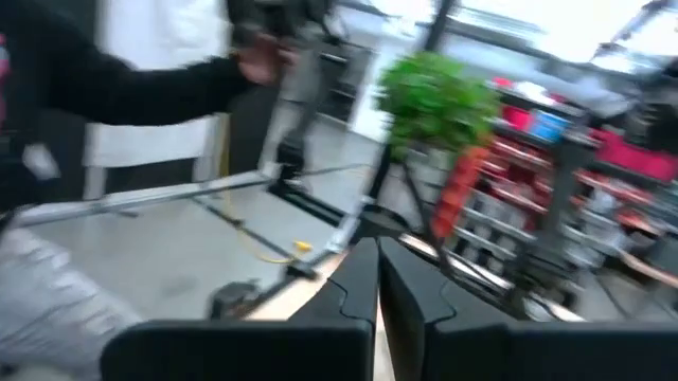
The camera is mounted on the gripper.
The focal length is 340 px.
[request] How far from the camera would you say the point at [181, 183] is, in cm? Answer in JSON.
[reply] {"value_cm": 268.0}
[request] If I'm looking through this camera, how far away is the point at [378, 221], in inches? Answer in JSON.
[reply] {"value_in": 27.9}
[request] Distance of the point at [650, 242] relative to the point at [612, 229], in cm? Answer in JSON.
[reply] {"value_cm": 21.8}
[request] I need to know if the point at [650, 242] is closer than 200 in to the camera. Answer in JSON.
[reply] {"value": true}
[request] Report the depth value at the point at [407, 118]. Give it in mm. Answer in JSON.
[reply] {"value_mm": 591}
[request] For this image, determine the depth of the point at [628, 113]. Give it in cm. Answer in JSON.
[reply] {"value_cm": 39.1}
